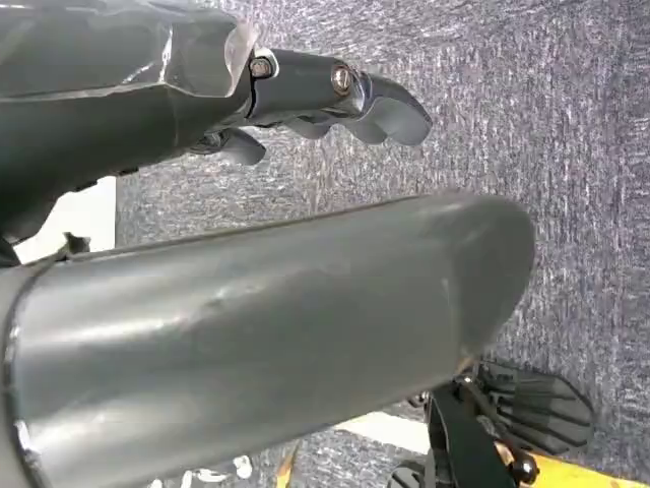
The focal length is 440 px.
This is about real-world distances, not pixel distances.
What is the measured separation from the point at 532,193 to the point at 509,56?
0.18 meters

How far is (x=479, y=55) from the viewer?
1.941ft

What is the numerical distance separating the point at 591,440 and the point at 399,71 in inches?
21.97

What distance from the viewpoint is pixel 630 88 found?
495 mm

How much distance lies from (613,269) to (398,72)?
399 millimetres

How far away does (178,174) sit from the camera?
0.99 metres

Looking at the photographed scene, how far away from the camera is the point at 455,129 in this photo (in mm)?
615

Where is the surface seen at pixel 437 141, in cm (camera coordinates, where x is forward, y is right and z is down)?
(63.2, 16.2, -14.7)

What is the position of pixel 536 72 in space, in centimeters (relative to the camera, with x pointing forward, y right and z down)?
(55.1, 26.7, -21.6)

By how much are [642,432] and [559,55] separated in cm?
45.6

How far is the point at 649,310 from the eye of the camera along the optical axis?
0.49 metres

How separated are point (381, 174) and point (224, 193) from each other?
36.3 cm

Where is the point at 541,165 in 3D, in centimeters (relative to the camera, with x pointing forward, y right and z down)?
(55.2, 27.3, -9.9)

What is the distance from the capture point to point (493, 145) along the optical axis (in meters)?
0.59

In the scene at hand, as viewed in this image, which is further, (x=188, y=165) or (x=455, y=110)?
(x=188, y=165)

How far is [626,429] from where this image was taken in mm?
507

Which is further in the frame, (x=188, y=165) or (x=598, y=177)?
(x=188, y=165)

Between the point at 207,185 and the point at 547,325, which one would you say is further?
the point at 207,185

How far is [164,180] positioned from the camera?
40.13 inches

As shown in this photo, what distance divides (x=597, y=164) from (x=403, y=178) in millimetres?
251

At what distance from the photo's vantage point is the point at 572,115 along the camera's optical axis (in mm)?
530
